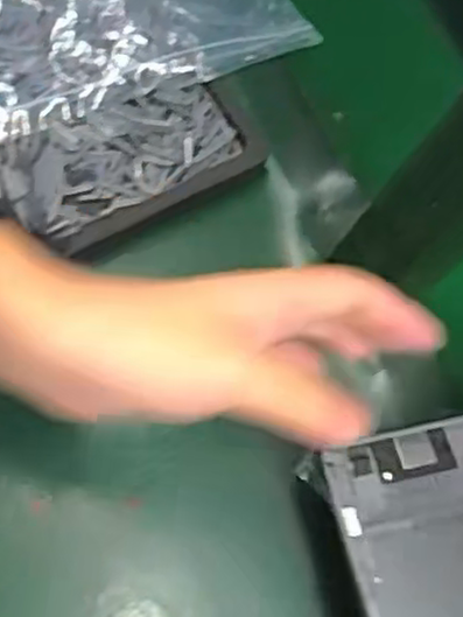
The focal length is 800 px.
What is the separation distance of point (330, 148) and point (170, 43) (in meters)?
0.120

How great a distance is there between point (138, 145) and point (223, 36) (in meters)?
0.089

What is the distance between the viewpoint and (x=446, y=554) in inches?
14.36

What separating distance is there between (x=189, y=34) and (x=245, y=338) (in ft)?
0.885

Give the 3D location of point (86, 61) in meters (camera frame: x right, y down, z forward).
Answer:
(-0.085, -0.144, 0.447)

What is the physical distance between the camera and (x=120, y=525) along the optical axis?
0.413m

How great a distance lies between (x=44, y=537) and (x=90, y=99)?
23.0 centimetres

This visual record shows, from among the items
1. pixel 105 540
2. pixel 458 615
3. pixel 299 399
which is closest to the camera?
pixel 299 399

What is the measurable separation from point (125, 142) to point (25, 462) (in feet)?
0.585

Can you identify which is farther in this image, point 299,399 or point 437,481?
point 437,481

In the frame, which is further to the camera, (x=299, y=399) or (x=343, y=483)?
(x=343, y=483)

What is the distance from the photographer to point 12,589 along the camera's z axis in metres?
0.399

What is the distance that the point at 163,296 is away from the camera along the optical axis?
274mm

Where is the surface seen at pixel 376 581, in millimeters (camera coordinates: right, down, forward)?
(59, 110, 353)

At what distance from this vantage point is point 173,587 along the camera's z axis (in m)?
0.404

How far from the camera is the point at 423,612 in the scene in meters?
0.352

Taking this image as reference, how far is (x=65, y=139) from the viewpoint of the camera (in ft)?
1.445

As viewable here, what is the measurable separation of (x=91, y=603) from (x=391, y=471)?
15.4 centimetres

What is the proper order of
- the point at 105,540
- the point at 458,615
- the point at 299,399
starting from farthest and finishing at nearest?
the point at 105,540 > the point at 458,615 > the point at 299,399

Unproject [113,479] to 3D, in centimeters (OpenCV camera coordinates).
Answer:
(-5.9, 8.4, 41.8)

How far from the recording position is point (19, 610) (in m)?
0.396

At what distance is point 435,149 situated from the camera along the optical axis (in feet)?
1.062
